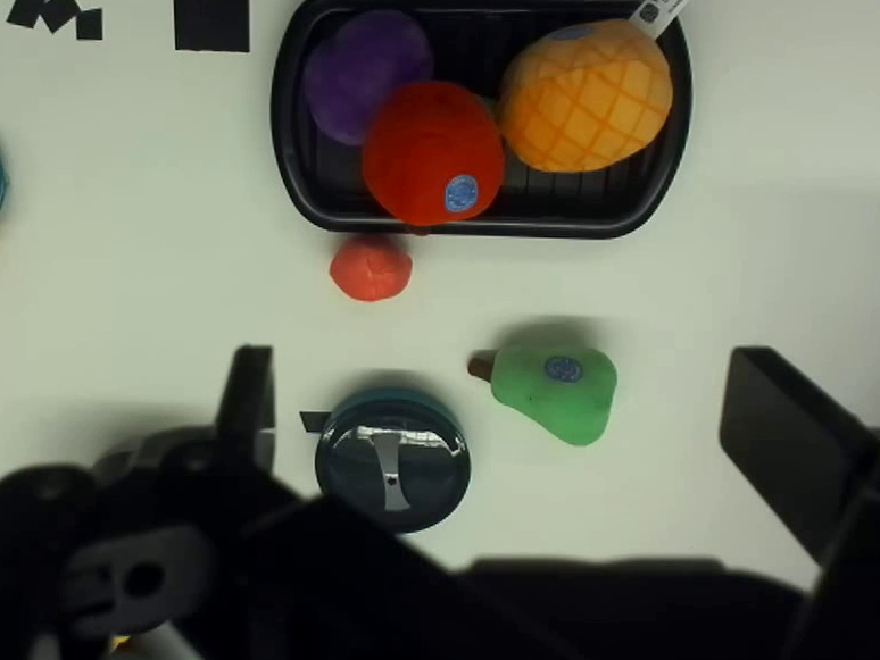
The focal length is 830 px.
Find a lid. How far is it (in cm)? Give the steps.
Pixel: (392, 458)
Edges: (330, 417), (463, 494)
Span in pixels = sqrt((463 - 330)**2 + (494 - 417)**2) = 154 px
True span ~ 11.3 cm
Depth = focal length * true span / span in pixels = 830 * 11.3 / 154 = 60.9 cm
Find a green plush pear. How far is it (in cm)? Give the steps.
Pixel: (554, 384)
Edges: (504, 349), (608, 412)
Span in pixels = sqrt((608 - 504)**2 + (412 - 349)**2) = 122 px
True span ~ 7.8 cm
Depth = focal length * true span / span in pixels = 830 * 7.8 / 122 = 53.1 cm
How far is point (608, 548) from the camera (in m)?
0.652
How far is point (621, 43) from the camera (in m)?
0.459
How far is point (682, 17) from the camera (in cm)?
51.2
